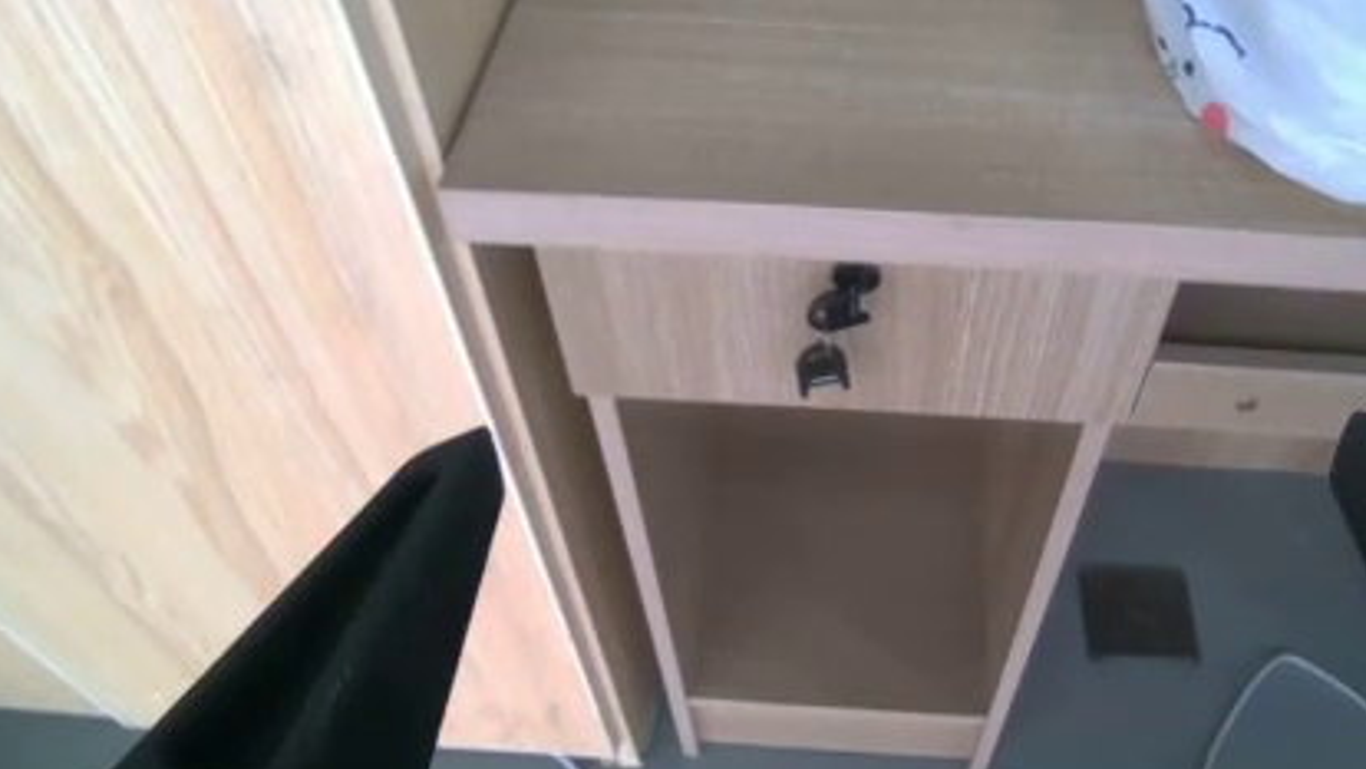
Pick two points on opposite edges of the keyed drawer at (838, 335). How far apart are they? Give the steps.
Physical span ≈ 27.4 cm
Edge pixels: (555, 322), (1152, 351)
Span in pixels = √((1152 − 555)² + (351 − 322)²) = 598 px
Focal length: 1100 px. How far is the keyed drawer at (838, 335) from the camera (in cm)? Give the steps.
Depth = focal length × physical span / span in pixels = 1100 × 27.4 / 598 = 50.4 cm
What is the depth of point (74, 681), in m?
0.84
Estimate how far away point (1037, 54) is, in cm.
48.4
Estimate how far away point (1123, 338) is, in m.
0.50
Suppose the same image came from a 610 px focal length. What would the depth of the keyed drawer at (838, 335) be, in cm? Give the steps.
Depth = focal length × physical span / span in pixels = 610 × 27.4 / 598 = 27.9 cm
